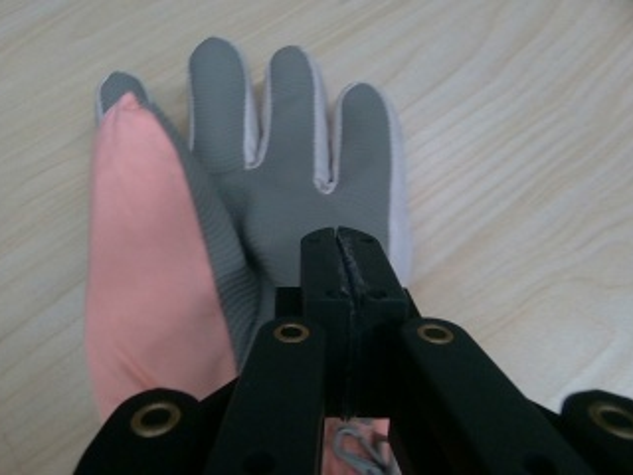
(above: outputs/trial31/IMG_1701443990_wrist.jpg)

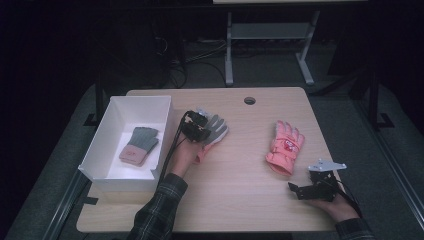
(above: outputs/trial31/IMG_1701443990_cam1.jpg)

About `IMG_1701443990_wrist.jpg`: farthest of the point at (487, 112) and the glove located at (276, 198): the point at (487, 112)
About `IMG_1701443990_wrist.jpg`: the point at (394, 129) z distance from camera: 158mm
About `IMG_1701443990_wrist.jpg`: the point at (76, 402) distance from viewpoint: 145mm
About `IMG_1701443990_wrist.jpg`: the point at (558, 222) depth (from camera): 176mm
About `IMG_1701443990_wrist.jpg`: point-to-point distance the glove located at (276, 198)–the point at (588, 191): 133mm
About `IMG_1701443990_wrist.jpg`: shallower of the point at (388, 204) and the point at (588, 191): the point at (388, 204)
